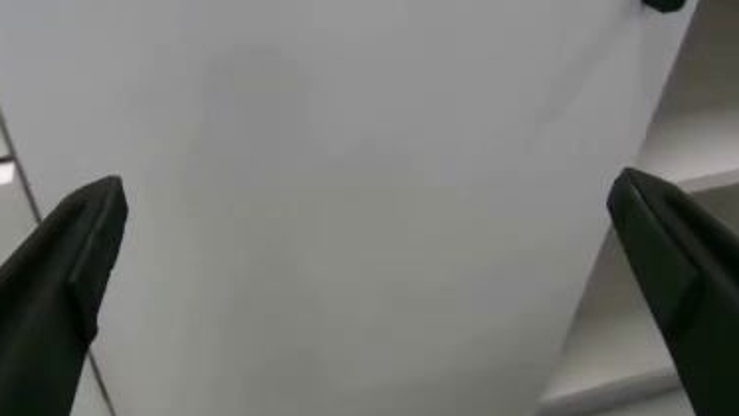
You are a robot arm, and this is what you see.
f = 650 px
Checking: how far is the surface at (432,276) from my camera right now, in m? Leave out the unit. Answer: 0.474
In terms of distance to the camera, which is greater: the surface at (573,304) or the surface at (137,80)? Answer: surface at (573,304)
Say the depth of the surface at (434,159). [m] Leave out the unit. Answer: 0.406
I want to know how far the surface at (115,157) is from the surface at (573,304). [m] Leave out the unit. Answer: 0.398
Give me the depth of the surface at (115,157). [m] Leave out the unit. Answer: 0.328
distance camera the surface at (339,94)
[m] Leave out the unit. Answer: 0.353
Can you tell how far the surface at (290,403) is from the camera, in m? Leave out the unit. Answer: 0.508
